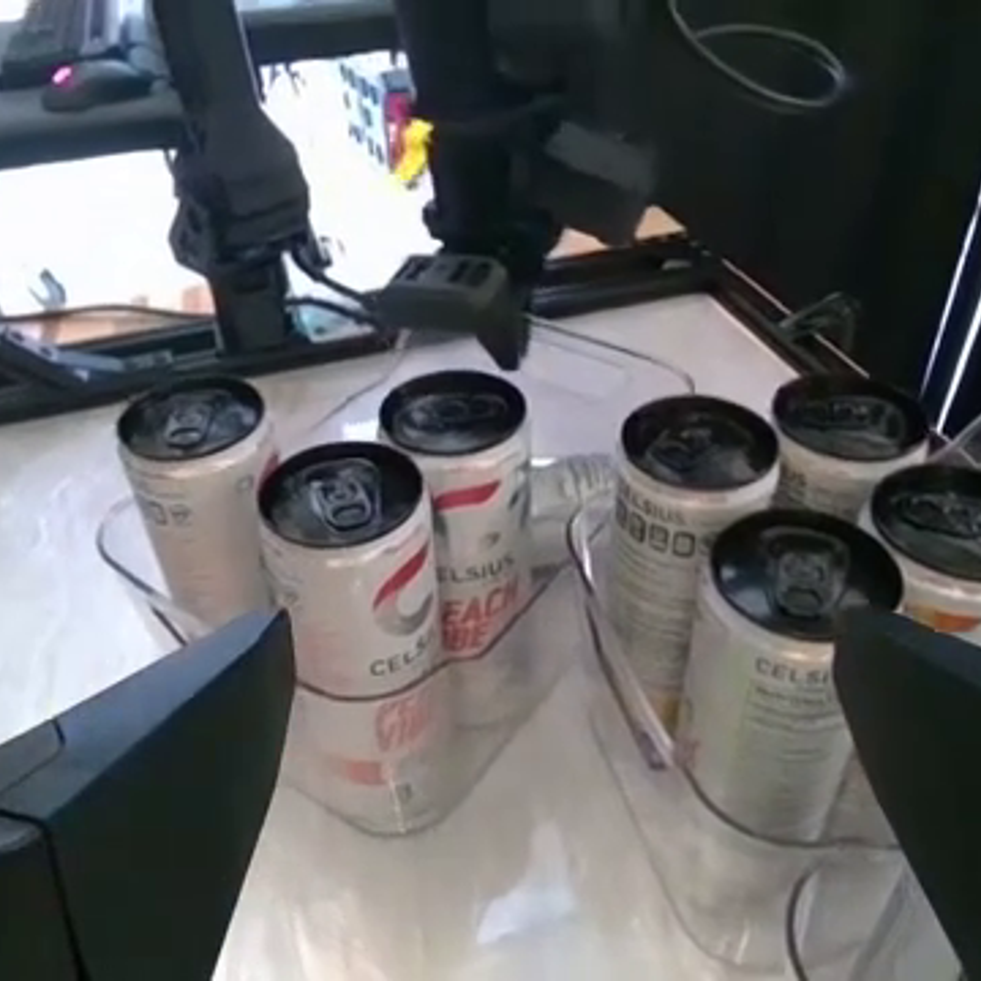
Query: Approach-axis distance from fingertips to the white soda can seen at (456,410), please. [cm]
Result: approx. 22.1 cm
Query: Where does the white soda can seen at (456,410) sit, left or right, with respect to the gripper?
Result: left
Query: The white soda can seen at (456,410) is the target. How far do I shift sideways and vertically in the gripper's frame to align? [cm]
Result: left 2.3 cm, down 3.0 cm
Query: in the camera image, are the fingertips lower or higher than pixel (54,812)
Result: higher
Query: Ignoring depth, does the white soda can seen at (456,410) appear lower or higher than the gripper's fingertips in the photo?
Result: higher
